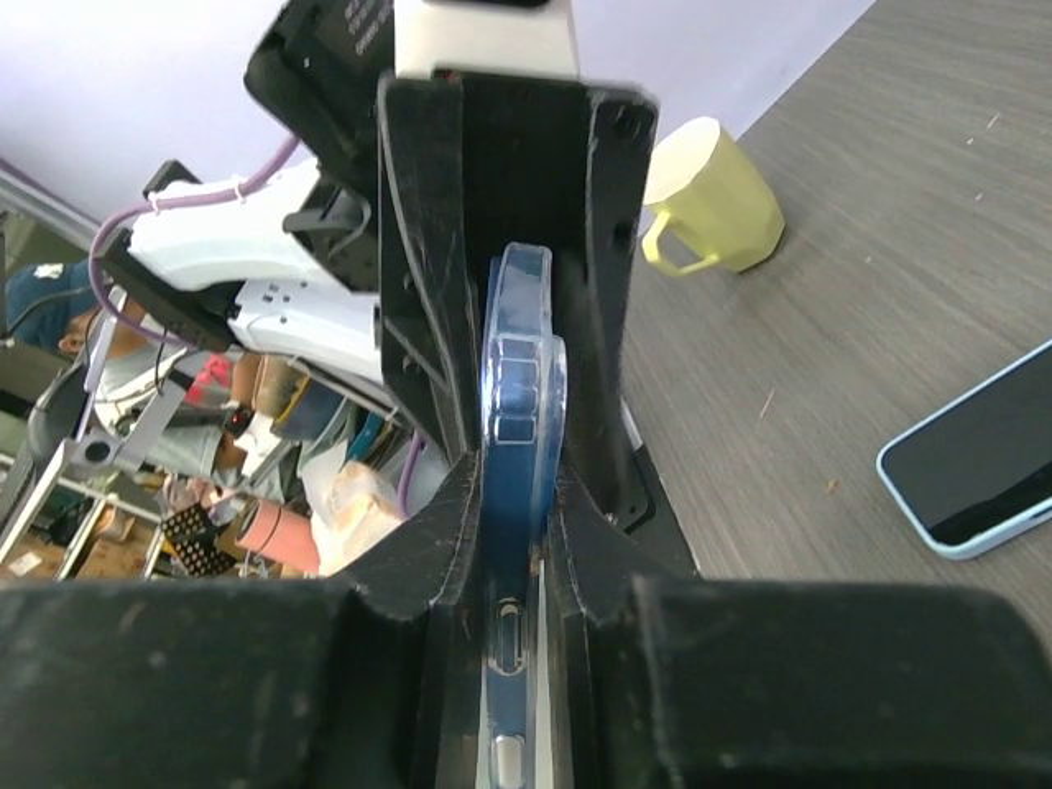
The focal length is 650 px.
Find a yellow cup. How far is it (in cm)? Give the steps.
Pixel: (710, 198)
Opposite edges: (712, 119), (712, 265)
Size in pixels = 265 − 119 = 146 px
Real size ≈ 11.3 cm
Depth = focal length × real size / size in pixels = 650 × 11.3 / 146 = 50.3 cm
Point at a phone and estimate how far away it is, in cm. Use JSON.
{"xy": [970, 472], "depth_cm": 32.2}
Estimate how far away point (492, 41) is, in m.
0.180
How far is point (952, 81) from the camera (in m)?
0.478
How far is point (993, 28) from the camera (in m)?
0.474
